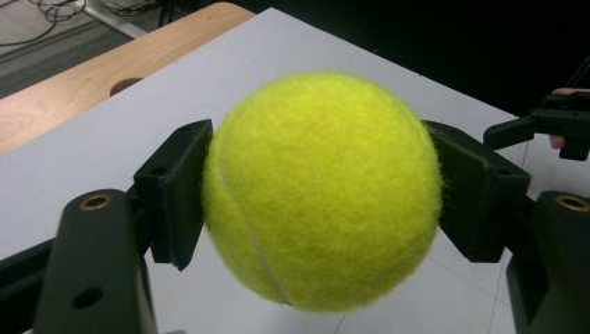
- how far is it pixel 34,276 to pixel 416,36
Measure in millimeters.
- Approximately 1069 millimeters.
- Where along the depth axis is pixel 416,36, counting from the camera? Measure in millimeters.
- I'd say 940 millimeters.
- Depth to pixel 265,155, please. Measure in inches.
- I'd estimate 3.0 inches.
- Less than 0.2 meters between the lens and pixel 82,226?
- yep
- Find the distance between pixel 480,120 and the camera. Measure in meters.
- Approximately 0.365 meters.
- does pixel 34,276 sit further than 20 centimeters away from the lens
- nope
